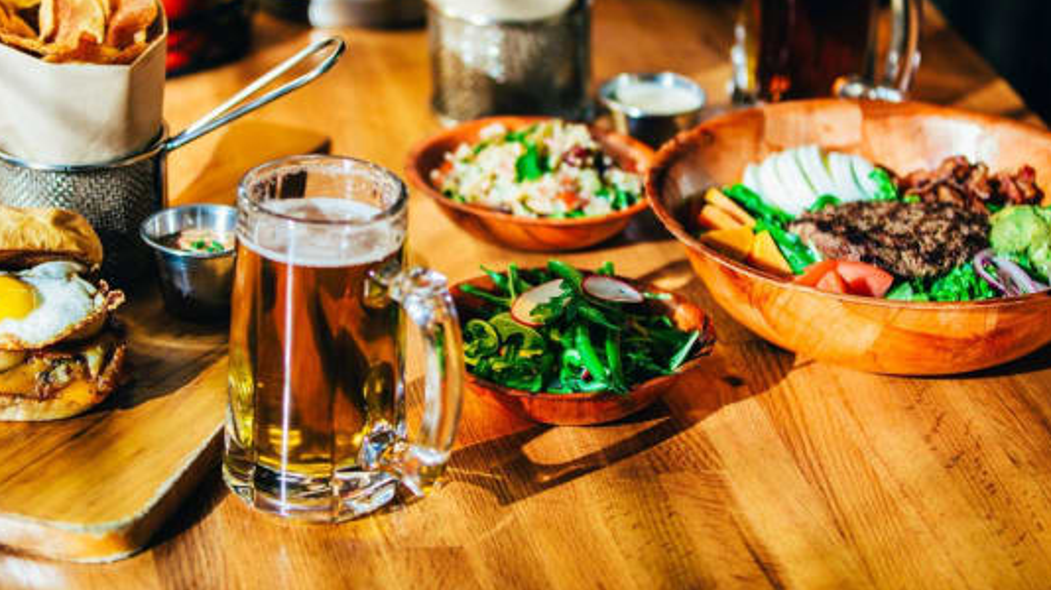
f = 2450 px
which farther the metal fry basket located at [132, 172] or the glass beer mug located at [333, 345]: The metal fry basket.
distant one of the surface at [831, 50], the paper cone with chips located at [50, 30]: The surface at [831, 50].
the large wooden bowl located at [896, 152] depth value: 123.9 cm.
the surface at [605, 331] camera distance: 107.6 cm.
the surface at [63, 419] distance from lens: 104.4 cm.
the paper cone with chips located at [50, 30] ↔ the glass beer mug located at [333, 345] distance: 23.6 cm.
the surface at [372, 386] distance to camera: 99.1 cm.
